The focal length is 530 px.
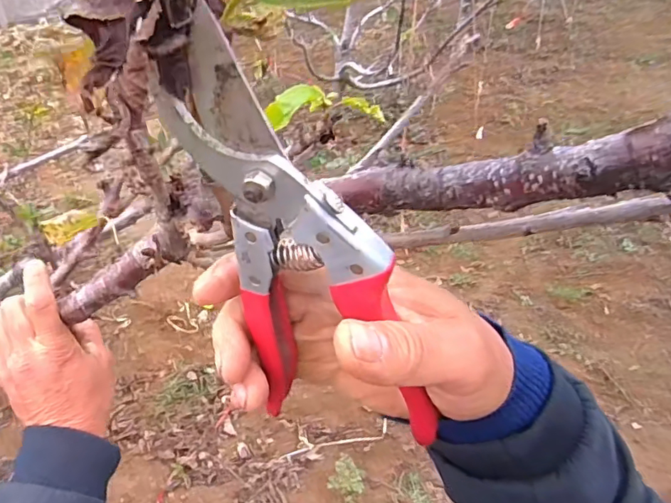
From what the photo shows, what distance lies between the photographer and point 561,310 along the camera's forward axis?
2671 millimetres

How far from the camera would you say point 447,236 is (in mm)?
266

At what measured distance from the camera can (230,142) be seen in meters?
0.191

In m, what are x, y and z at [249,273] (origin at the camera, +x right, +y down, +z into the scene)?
(-0.036, 0.009, 0.218)

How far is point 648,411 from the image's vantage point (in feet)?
7.225

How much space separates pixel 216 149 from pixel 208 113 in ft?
0.042

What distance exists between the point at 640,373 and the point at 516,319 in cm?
51.6

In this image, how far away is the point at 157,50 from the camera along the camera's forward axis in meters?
0.161

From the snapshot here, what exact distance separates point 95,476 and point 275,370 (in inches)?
9.88

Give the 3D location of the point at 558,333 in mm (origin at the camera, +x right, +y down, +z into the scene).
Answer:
(1000, 377, 2530)

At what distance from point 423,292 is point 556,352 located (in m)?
2.376

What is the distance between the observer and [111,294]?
370 millimetres

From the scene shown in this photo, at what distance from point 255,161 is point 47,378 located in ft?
1.006

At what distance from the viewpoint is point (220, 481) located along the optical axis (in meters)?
1.702

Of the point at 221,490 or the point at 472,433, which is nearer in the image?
the point at 472,433

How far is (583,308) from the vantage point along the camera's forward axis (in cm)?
268.2

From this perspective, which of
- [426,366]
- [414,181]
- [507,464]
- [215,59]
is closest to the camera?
[215,59]

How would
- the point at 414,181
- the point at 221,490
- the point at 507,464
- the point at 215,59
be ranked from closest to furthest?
1. the point at 215,59
2. the point at 414,181
3. the point at 507,464
4. the point at 221,490

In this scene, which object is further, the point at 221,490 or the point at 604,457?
the point at 221,490

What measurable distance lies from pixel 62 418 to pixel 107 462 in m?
0.052

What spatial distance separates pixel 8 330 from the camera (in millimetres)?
394

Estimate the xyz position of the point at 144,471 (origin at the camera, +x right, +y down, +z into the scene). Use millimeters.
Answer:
(-666, 765, 1749)

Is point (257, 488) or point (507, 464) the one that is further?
point (257, 488)
